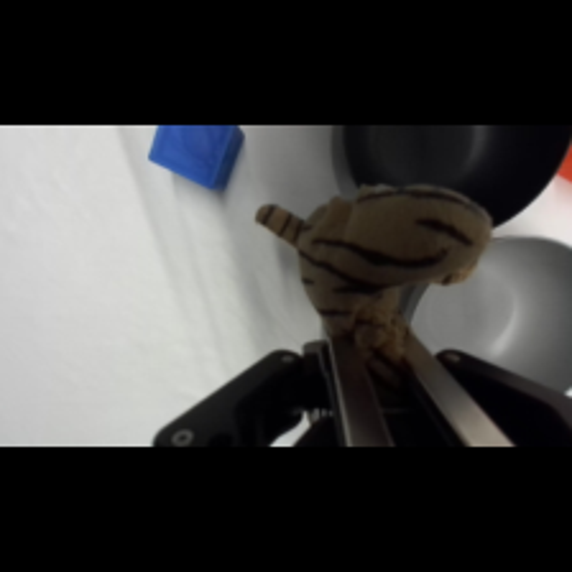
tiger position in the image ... (384, 248)
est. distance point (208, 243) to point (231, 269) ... 35 mm
